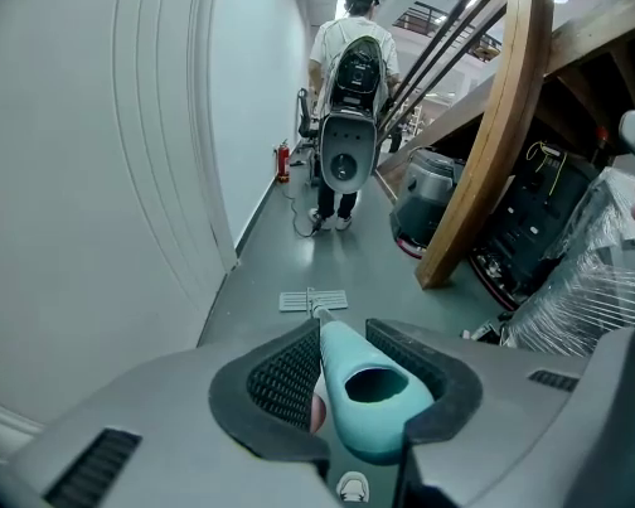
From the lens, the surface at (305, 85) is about 299.9 cm away.
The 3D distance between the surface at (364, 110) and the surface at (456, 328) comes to 161.6 cm.
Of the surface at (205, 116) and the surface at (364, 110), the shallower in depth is the surface at (205, 116).
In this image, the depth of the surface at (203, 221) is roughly 92.8 cm.
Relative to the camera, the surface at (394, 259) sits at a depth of 150.8 cm.
